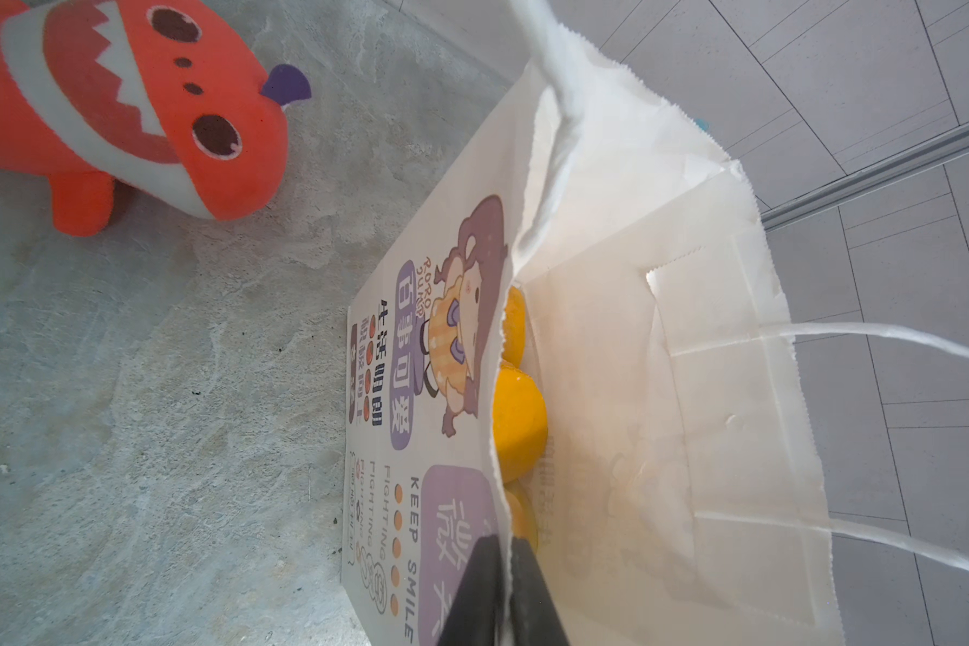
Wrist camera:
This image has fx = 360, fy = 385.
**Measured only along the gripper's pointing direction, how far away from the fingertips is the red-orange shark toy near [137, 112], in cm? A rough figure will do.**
I'd say 17 centimetres.

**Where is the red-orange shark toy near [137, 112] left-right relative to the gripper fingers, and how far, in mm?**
194 millimetres left.

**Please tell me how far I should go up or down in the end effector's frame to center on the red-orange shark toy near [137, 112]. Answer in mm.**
Shift 101 millimetres up.

